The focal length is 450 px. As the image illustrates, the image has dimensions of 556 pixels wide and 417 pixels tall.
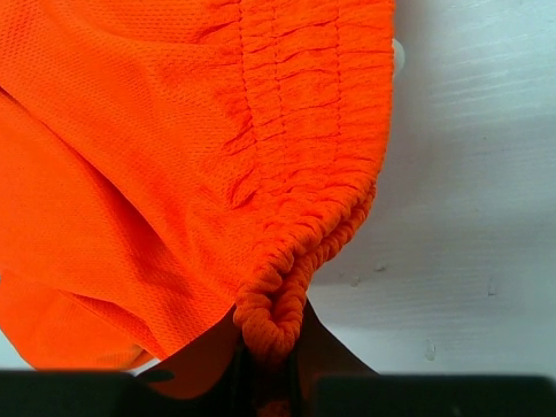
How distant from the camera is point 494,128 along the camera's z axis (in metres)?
0.169

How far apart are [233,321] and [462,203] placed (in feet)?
0.401

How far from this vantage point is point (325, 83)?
144 mm

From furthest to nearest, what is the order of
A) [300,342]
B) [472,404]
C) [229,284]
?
[229,284], [300,342], [472,404]

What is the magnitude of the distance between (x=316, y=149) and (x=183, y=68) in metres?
0.059

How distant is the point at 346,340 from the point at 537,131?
0.134 meters

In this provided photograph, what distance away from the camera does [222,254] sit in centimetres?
17.4

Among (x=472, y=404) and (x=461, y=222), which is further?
(x=461, y=222)

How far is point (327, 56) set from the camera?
0.471 ft

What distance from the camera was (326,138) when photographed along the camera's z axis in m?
0.143

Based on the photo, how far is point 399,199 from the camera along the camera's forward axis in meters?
0.192

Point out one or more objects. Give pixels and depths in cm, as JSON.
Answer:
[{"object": "gathered waistband", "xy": [307, 131], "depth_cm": 14.6}]

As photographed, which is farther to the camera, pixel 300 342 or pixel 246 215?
pixel 246 215

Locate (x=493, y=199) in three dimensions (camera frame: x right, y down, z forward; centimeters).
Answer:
(8.9, -0.4, 17.9)

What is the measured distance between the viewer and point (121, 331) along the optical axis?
0.753 feet

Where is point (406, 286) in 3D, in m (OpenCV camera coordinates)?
(0.061, 0.037, 0.207)

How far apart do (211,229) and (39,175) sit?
0.319 ft

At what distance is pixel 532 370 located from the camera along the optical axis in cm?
20.1
